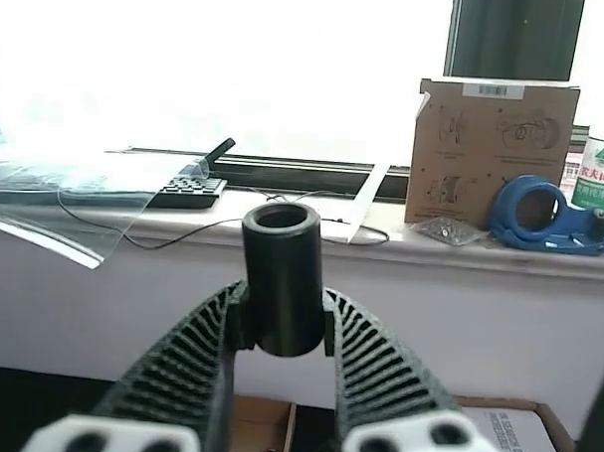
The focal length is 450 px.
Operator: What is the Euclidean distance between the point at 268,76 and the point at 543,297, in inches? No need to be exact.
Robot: 21 inches
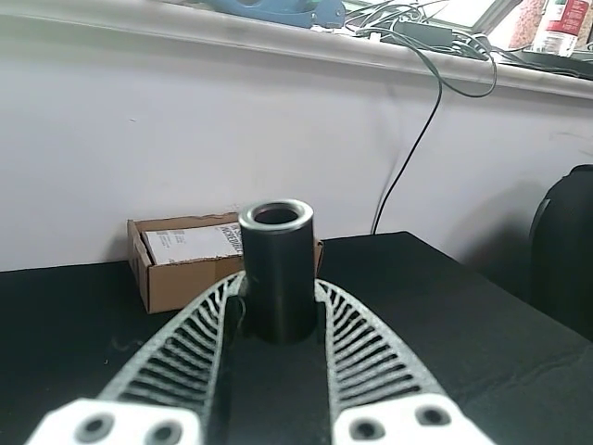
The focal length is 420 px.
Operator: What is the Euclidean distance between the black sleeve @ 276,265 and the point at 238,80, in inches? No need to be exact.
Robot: 15 inches
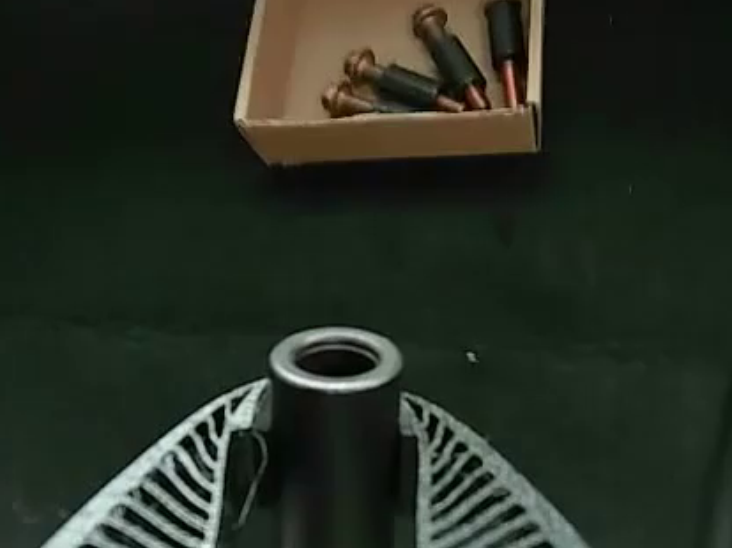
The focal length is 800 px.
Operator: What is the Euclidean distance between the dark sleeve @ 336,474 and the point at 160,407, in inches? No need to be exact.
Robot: 13 inches
